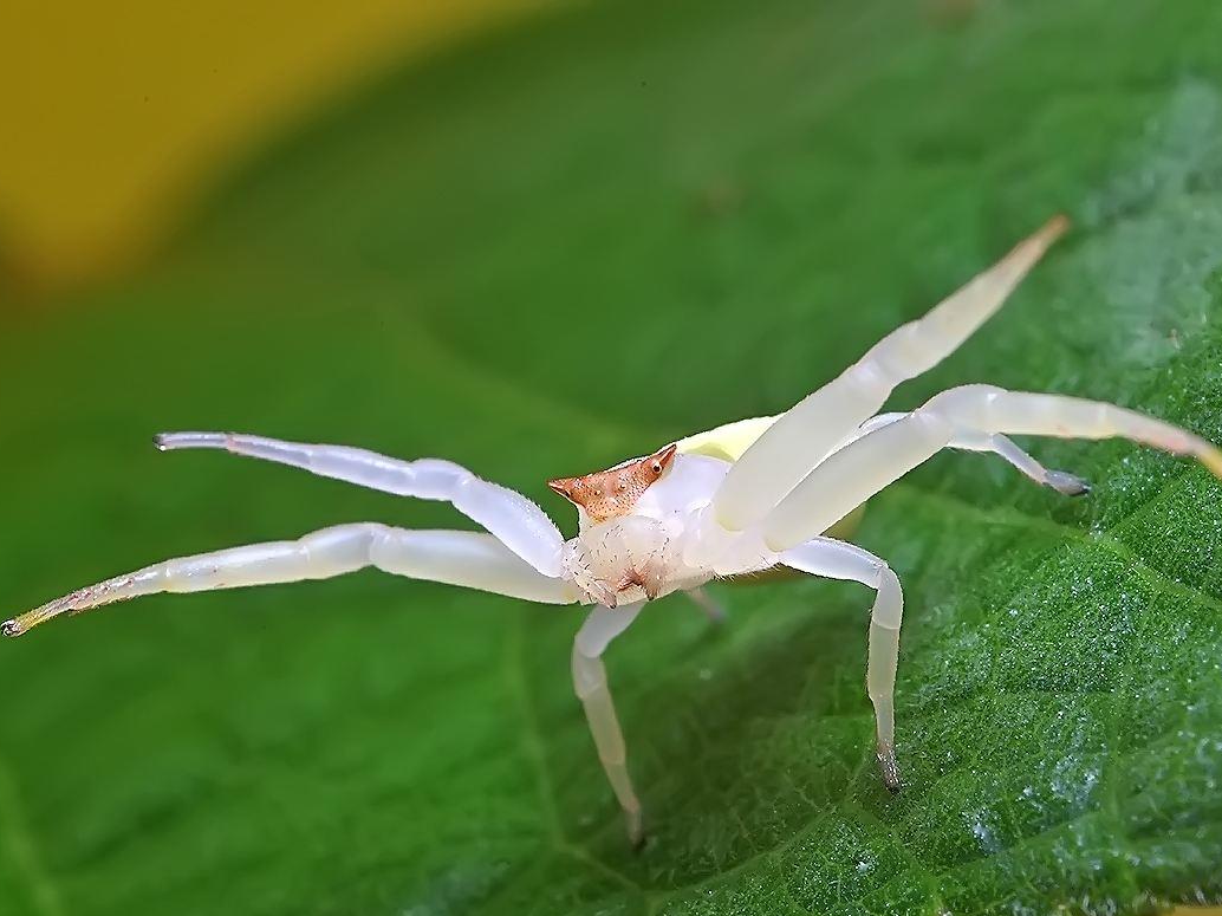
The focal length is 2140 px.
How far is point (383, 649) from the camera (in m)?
0.042
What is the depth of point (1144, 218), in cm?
3.7
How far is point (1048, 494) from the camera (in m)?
0.033
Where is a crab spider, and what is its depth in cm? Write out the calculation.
Pixel: (684, 502)
Edges: (2, 631), (1201, 439)
Size in the image = √((1201 - 2)² + (631 - 439)²) = 1214 px
Physical size ≈ 1.9 cm
Distance from the camera = focal length × physical size / size in the image = 2140 × 1.9 / 1214 = 3.3 cm
